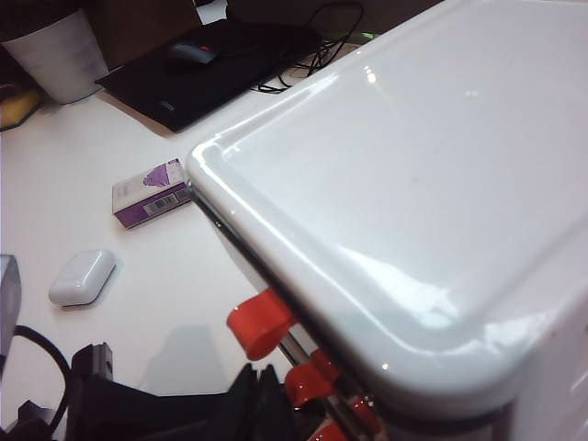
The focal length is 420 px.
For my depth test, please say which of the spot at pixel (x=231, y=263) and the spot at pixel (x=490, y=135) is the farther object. The spot at pixel (x=231, y=263).
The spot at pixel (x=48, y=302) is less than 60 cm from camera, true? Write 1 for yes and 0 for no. 1
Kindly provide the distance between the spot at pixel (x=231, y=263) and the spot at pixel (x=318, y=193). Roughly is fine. Roughly 24 cm.
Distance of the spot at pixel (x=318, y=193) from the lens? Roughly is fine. Roughly 11 cm.
